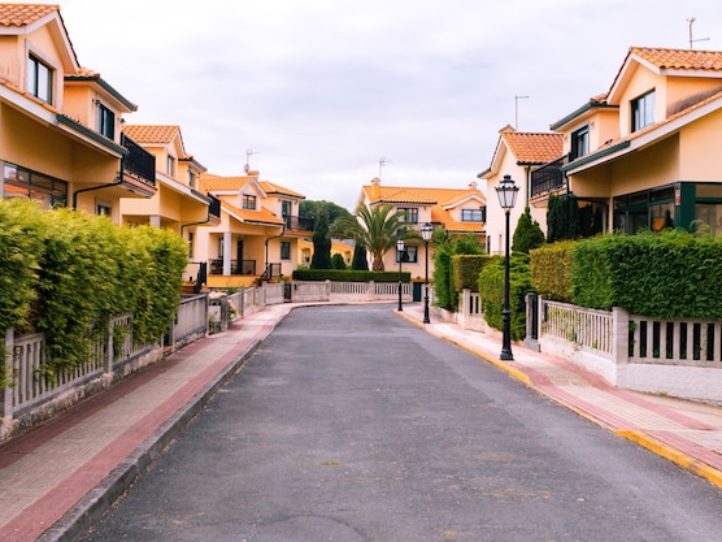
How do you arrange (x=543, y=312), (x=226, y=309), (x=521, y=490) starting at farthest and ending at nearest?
(x=226, y=309)
(x=543, y=312)
(x=521, y=490)

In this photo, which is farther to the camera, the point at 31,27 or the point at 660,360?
the point at 31,27

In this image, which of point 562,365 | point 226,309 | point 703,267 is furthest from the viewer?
point 226,309

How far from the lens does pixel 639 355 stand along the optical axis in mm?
12951

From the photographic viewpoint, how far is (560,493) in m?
6.33

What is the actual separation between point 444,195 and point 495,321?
1937 inches

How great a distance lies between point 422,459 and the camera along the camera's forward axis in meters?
7.46

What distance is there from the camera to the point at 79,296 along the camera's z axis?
29.6 feet

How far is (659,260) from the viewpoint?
41.9 feet

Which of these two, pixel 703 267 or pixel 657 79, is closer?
pixel 703 267

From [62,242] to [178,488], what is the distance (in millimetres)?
3641

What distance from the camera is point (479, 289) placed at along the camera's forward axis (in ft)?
81.9

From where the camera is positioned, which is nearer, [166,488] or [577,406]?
[166,488]

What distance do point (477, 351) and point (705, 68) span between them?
10590 mm

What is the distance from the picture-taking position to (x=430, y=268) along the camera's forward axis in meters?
63.0

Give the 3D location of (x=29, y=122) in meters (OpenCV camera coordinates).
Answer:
(-7.69, -3.43, 16.52)

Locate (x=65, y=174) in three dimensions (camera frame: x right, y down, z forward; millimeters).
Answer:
(-7964, -2590, 19216)

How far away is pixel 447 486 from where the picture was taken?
6.45 m

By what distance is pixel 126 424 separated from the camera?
333 inches

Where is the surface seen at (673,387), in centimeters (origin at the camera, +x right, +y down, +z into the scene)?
(548, 205, 1269)

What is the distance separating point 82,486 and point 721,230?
18.8 m

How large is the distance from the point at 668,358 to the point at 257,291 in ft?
89.7

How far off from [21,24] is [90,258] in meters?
9.74
